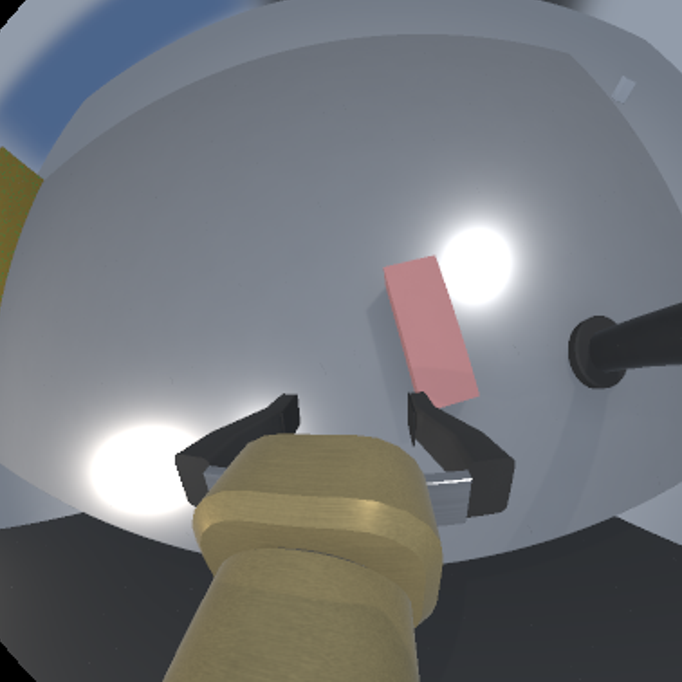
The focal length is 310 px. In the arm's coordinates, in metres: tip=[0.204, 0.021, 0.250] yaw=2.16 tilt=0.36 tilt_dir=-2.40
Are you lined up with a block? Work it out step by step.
Block: at (430, 332)
Where the gripper would land: (374, 405)
Gap right in the image ~ 0.058 m
Gap up in the image ~ 0.066 m
Image right, in the arm's axes = (cos(yaw), sin(yaw)) = (cos(2.16), sin(2.16)) = (-0.556, 0.831)
Image up, in the arm's axes = (-sin(yaw), cos(yaw)) = (-0.831, -0.556)
Move = gap right * image right + gap up * image up = 0.058 * (-0.556, 0.831) + 0.066 * (-0.831, -0.556) = (-0.087, 0.012) m
New position = tip + move = (0.204, 0.021) + (-0.087, 0.012) = (0.117, 0.033) m
Length of the move = sqrt((-0.087)**2 + 0.012**2) = 0.088 m
Lined up (within 0.02 m)? 0.088 >= 0.02, so no
